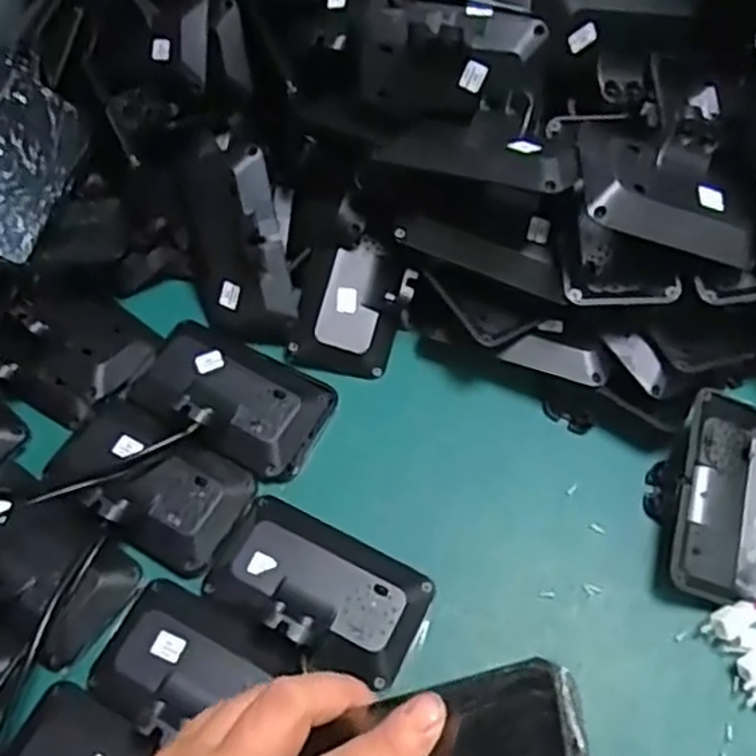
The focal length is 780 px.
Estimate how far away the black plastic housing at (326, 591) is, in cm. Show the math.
Endpoints: (222, 545), (412, 644)
Actual size ≈ 15.8 cm
Size in the image = √((412 - 222)² + (644 - 545)²) = 214 px
Depth = focal length · actual size / size in the image = 780 · 15.8 / 214 = 57.6 cm
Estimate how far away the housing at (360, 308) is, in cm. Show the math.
Endpoints: (367, 237), (338, 374)
Actual size ≈ 12.0 cm
Size in the image = √((367 - 338)² + (374 - 237)²) = 140 px
Depth = focal length · actual size / size in the image = 780 · 12.0 / 140 = 66.9 cm
